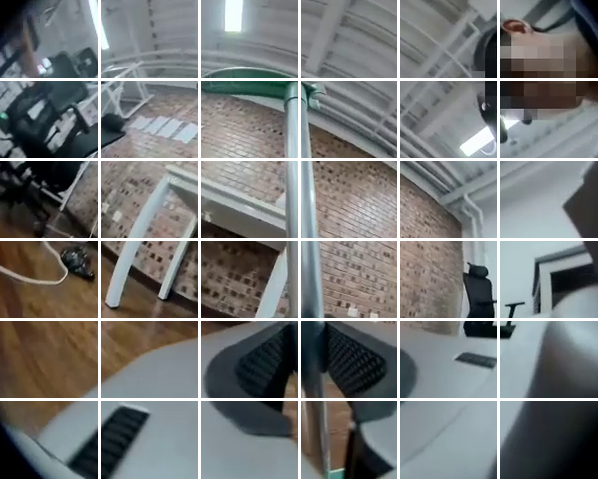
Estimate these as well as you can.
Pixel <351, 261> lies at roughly 140 centimeters from the camera.
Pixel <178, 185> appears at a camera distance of 64 centimeters.
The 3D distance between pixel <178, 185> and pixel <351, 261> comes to 139 centimeters.
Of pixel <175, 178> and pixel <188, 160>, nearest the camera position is pixel <175, 178>.
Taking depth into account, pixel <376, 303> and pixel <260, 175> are 162 centimeters apart.
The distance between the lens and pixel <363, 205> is 159 centimeters.
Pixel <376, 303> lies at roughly 135 centimeters from the camera.
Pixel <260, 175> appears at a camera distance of 137 centimeters.
